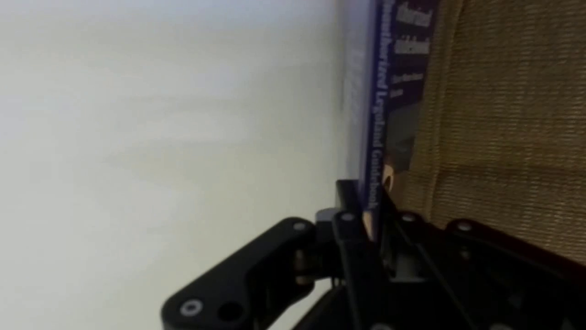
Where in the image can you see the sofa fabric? (513,106)
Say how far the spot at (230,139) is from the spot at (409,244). Approx. 0.307 m.
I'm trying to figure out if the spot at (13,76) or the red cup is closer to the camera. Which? I don't see a red cup.
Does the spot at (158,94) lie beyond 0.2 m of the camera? Yes.
